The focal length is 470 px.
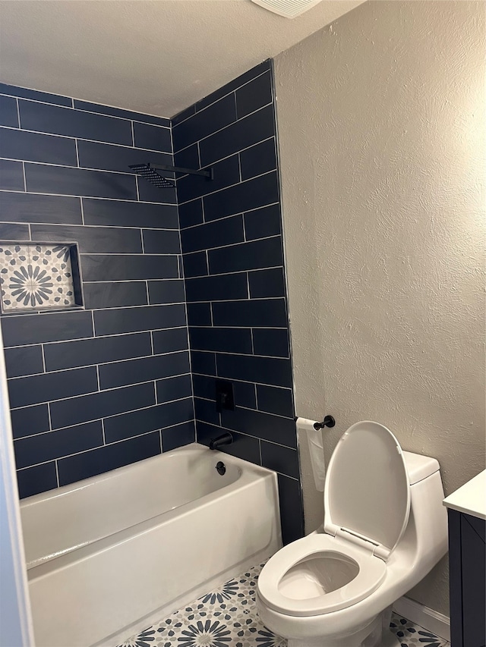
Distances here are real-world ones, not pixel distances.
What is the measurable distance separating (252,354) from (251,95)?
50.5 inches

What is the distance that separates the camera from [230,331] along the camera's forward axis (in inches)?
101

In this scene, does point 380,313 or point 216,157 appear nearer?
point 380,313

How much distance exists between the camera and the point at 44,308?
2383mm

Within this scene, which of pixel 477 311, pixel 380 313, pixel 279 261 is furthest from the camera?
pixel 279 261

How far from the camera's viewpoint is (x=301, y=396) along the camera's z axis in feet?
7.41

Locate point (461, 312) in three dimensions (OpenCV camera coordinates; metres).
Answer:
(0.76, -0.04, 1.65)

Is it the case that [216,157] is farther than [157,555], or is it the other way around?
[216,157]

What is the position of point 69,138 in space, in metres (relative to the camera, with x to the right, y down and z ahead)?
(-0.89, -0.95, 2.41)

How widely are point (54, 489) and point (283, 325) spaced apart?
4.64ft

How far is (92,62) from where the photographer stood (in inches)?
82.3

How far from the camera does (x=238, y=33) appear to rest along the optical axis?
6.39 ft

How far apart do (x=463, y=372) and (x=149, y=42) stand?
71.0 inches

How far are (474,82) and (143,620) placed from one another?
2.39 meters

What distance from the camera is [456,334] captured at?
167 centimetres

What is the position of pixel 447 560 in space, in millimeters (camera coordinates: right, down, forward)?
(786, 913, 1810)

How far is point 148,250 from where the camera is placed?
106 inches

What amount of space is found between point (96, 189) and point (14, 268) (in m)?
0.60

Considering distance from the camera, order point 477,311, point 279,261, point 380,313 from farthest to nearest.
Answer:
point 279,261 > point 380,313 > point 477,311

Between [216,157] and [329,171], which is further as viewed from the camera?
[216,157]

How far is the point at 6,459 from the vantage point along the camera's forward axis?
101 centimetres

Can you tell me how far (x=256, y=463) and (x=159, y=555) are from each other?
72 centimetres

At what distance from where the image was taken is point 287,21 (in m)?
1.89
